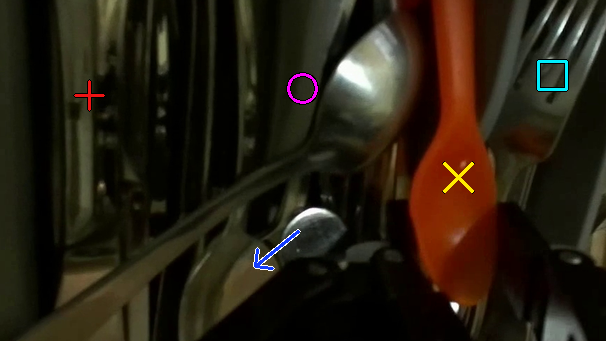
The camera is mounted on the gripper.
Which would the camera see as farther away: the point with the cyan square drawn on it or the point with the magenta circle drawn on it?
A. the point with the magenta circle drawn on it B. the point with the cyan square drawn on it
B
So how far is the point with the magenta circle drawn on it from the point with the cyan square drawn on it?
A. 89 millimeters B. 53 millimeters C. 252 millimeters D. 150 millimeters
A
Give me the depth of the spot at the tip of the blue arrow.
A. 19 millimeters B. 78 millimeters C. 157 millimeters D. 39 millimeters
C
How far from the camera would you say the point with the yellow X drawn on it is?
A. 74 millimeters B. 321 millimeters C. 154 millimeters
C
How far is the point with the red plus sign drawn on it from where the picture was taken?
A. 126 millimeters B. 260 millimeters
A
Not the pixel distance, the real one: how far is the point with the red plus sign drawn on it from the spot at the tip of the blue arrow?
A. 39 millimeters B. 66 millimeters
B
